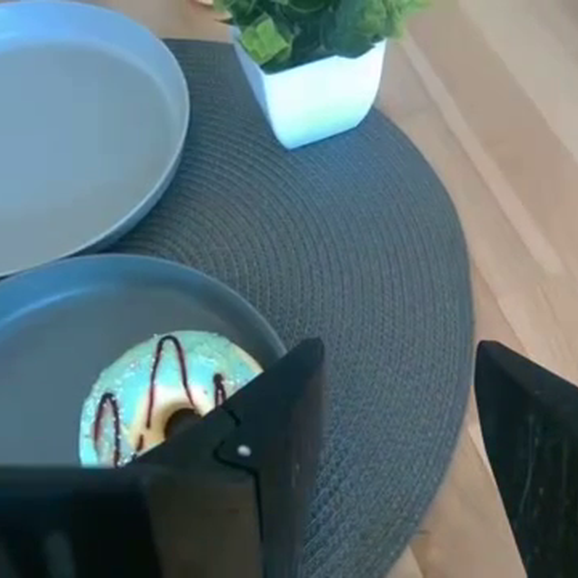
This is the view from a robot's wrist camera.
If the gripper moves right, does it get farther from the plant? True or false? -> true
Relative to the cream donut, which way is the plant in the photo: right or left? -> right
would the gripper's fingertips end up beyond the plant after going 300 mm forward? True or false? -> true
